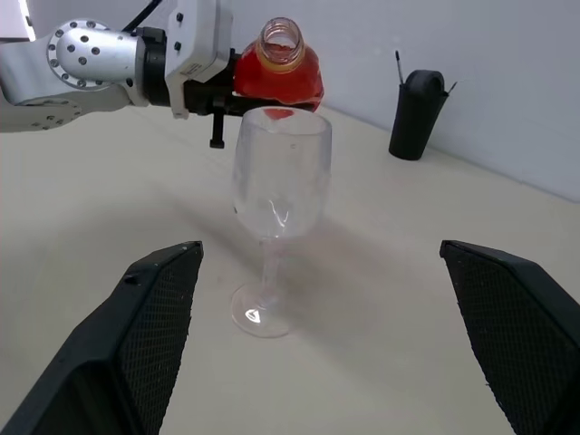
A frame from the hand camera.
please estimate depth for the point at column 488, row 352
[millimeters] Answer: The camera is separated from the point at column 488, row 352 by 81 millimeters.
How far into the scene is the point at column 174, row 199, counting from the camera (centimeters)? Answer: The distance between the lens and the point at column 174, row 199 is 46.0 centimeters.
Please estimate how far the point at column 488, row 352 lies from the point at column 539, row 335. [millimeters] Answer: From the point at column 488, row 352 to the point at column 539, row 335 it is 18 millimeters.
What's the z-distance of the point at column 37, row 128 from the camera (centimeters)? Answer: From the viewpoint of this photo, the point at column 37, row 128 is 30.1 centimeters away.
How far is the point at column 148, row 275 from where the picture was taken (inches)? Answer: The distance from the camera to the point at column 148, row 275 is 2.9 inches.
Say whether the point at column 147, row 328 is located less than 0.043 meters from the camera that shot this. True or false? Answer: false
